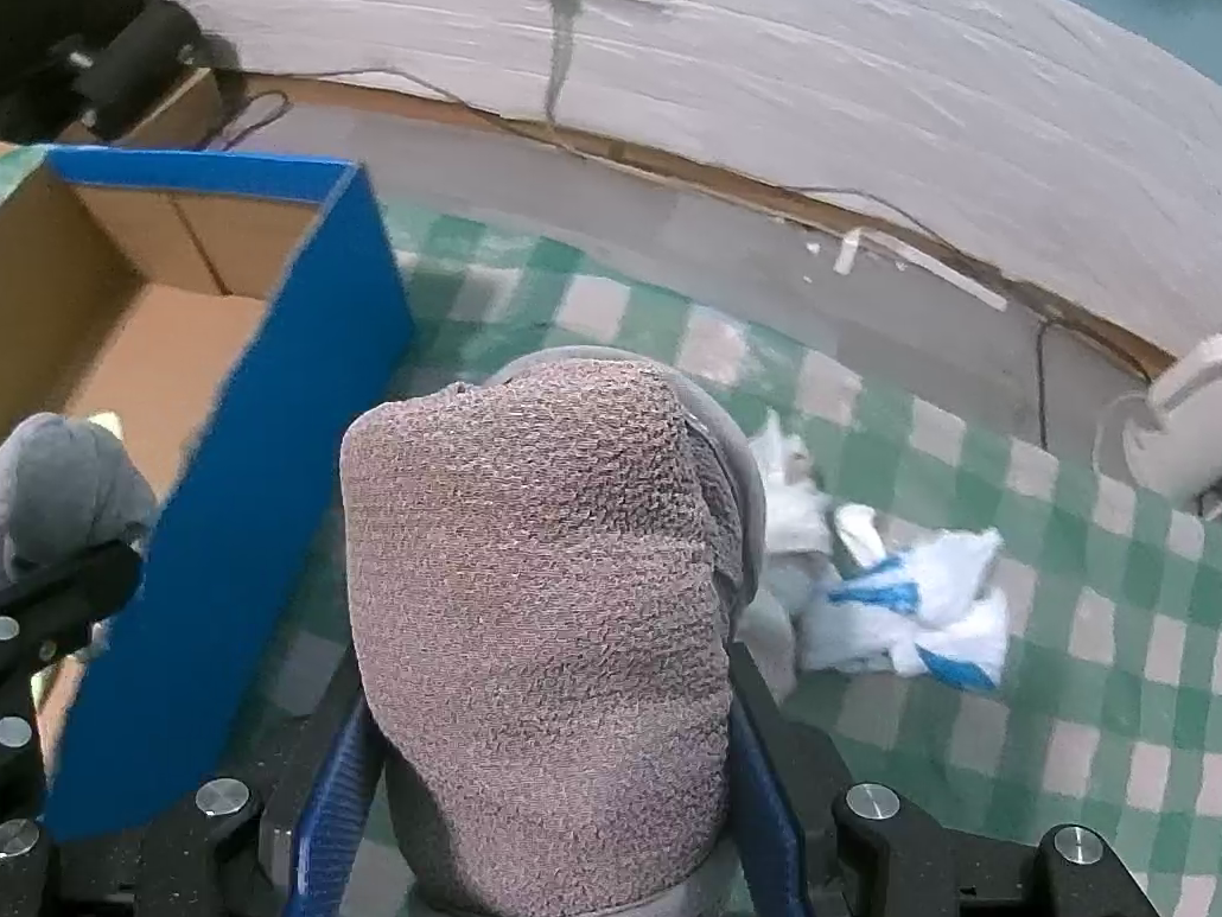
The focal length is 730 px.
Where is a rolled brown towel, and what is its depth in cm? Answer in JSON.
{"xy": [543, 623], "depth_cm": 8.7}
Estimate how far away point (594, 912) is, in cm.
8.3
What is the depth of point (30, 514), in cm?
13.6
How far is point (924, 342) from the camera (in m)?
0.790
